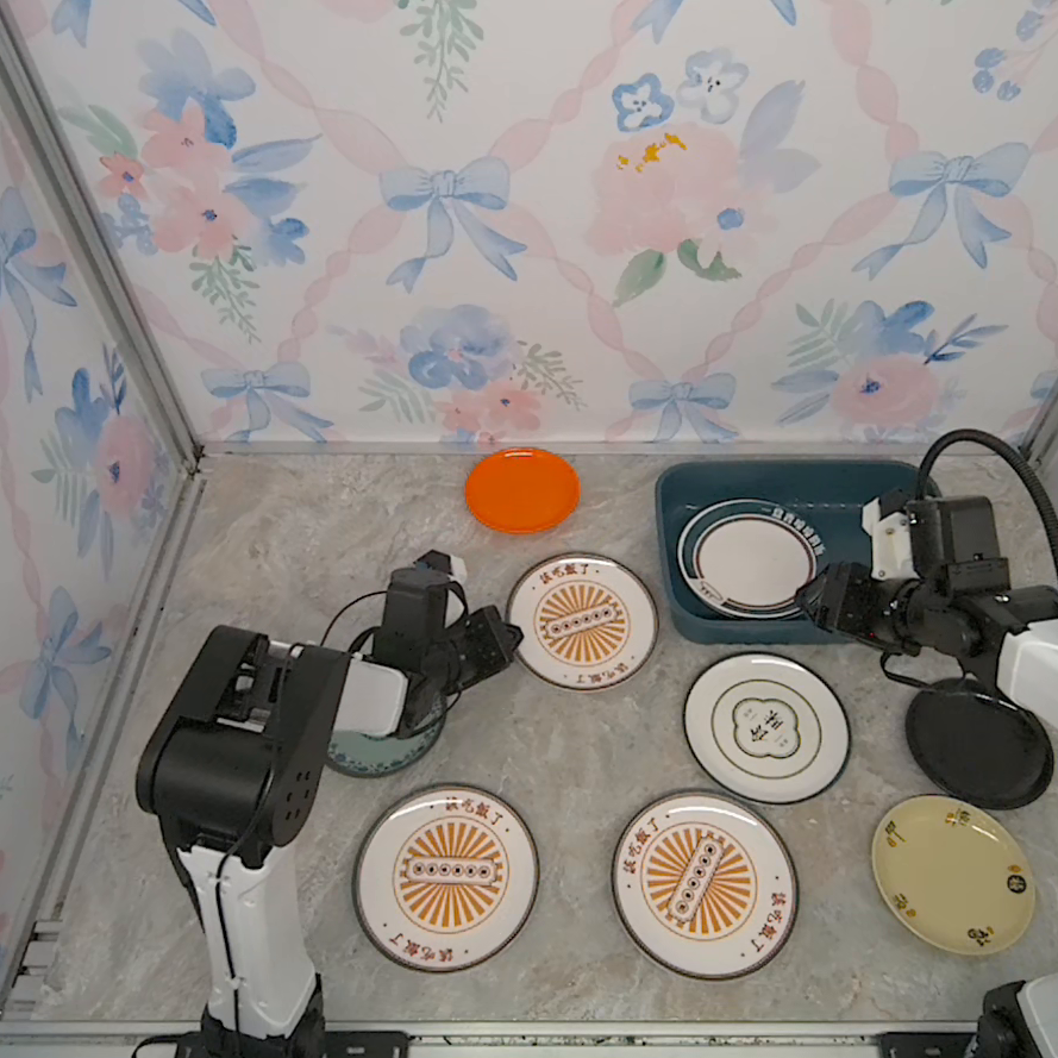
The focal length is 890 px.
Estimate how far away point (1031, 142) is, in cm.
94.2
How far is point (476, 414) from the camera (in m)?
1.231
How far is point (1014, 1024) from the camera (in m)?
0.670
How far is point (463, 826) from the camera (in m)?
0.890
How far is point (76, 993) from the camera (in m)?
0.799
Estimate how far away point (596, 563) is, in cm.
107.1
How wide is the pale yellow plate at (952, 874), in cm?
15.0
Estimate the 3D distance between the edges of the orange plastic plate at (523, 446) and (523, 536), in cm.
13.2
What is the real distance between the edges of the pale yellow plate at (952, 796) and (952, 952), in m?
0.148
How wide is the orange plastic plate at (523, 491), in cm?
15.3
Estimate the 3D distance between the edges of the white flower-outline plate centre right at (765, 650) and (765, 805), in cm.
17.7
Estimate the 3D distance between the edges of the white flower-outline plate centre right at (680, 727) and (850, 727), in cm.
18.6
